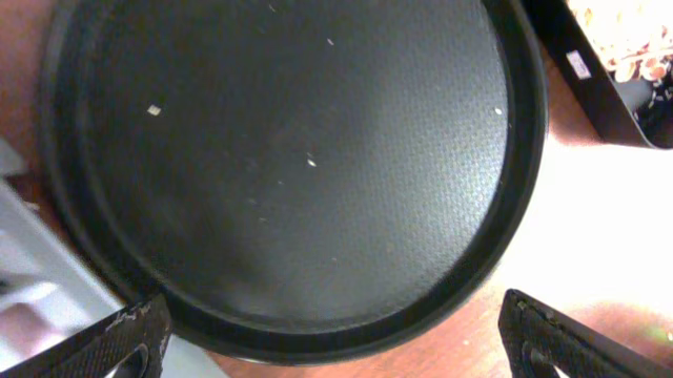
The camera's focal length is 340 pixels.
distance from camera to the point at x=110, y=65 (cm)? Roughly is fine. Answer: Approx. 24 cm
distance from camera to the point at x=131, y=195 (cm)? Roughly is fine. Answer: Approx. 24 cm
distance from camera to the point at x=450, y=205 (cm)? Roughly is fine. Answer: Approx. 28 cm
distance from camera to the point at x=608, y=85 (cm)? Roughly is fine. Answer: Approx. 25 cm
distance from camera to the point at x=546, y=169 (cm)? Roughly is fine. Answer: Approx. 29 cm
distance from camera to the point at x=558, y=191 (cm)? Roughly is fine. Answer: Approx. 30 cm
